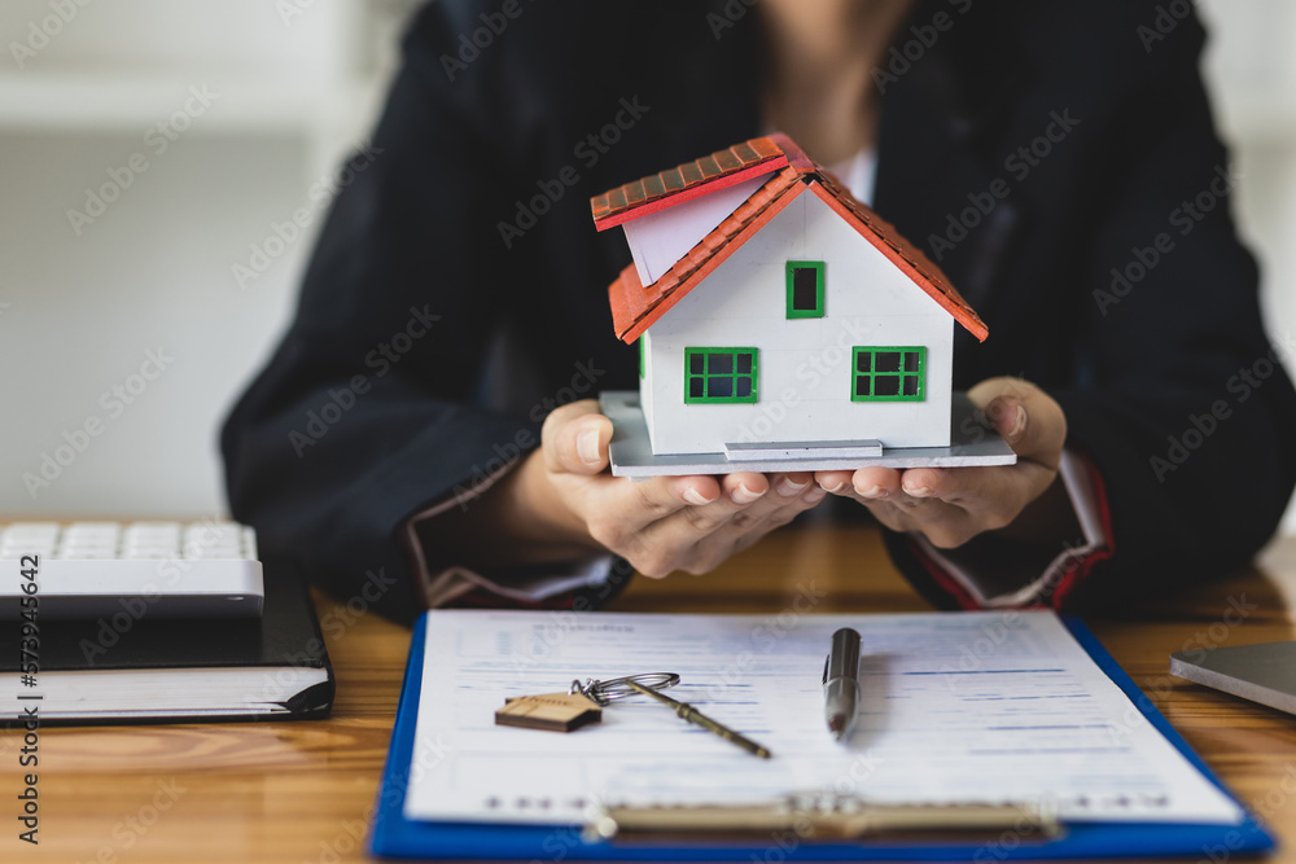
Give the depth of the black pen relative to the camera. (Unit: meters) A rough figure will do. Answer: 0.54 meters.
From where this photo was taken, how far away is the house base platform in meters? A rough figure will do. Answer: 0.56 meters.
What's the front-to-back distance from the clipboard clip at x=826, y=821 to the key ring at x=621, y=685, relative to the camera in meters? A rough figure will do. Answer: 0.09 meters.
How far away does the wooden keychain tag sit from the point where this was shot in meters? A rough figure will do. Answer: 0.53 meters.
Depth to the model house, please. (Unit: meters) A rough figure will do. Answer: 0.58 meters.
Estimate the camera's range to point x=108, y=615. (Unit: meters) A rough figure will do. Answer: 0.58 meters.
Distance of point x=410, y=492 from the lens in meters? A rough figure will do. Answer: 0.66 meters.
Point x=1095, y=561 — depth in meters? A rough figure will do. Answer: 0.65 meters.
